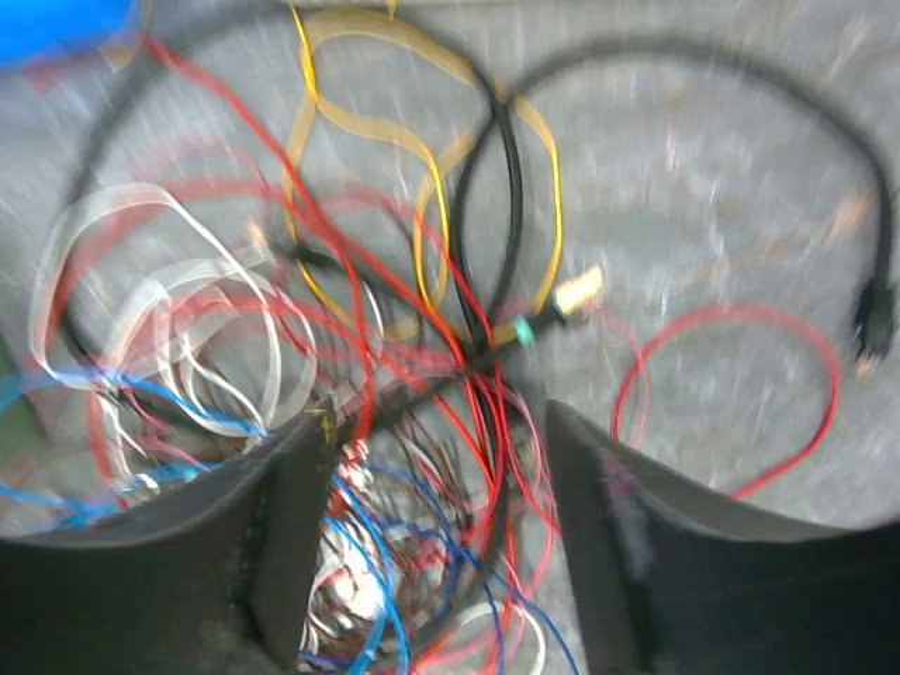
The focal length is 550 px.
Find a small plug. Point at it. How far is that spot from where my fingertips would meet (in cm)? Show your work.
Where the fingertips would meet: at (440, 415), depth ≈ 14.9 cm
Small plug: at (873, 322), depth ≈ 23.7 cm
Forward = object depth − fingertip depth = 23.7 − 14.9 = 8.8 cm
Right of the fingertips ≈ 18.8 cm
Down from the fingertips ≈ -2.8 cm
Distance = √(forward² + right² + down²) = √(8.8² + 18.8² + (-2.8)²) = 20.9 cm
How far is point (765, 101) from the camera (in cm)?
26.6
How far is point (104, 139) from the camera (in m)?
0.32
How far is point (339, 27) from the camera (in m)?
0.30
